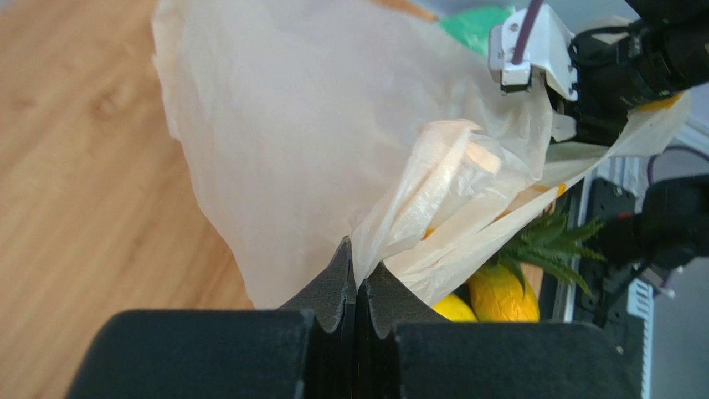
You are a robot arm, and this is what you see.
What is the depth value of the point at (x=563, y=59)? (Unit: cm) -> 27.8 centimetres
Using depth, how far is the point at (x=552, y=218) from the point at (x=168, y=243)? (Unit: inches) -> 14.5 inches
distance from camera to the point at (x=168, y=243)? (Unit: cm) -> 36.3 centimetres
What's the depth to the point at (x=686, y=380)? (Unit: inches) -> 17.8 inches
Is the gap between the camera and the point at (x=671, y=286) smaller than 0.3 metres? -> No
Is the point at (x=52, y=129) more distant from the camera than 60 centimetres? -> No
